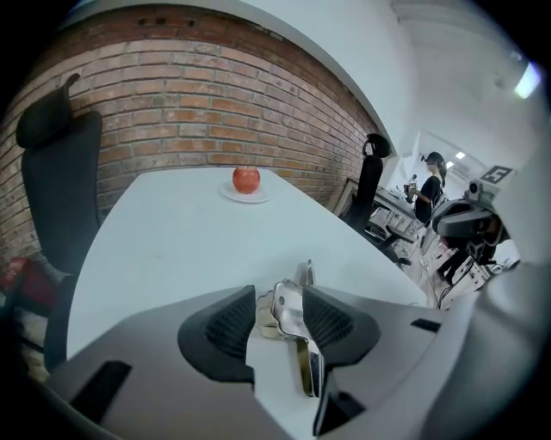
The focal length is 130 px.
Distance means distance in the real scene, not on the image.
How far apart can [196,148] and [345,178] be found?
1.360 metres

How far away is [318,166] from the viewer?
3.099 feet

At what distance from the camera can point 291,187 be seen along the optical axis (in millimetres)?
518

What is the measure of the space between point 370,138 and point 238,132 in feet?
2.879

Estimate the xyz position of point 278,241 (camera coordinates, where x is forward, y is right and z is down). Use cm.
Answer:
(24.8, 0.0, 3.6)

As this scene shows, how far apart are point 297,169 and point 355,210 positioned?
520mm

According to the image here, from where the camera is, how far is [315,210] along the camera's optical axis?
15.51 inches

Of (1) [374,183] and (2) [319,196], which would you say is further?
(2) [319,196]

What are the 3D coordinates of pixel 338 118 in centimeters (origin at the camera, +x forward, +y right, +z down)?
(76.0, 44.7, -77.4)

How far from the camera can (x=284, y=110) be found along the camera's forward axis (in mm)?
556

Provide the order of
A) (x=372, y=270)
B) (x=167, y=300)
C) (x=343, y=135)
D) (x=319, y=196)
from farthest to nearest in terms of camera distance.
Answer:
(x=319, y=196)
(x=343, y=135)
(x=372, y=270)
(x=167, y=300)

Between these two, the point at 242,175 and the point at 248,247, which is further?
the point at 242,175

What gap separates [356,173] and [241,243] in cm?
163.3

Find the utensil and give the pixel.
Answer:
[294,314]

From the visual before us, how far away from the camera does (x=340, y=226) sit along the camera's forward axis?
1.159ft

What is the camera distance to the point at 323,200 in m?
1.274

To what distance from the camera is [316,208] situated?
0.408 meters

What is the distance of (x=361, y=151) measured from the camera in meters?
1.161
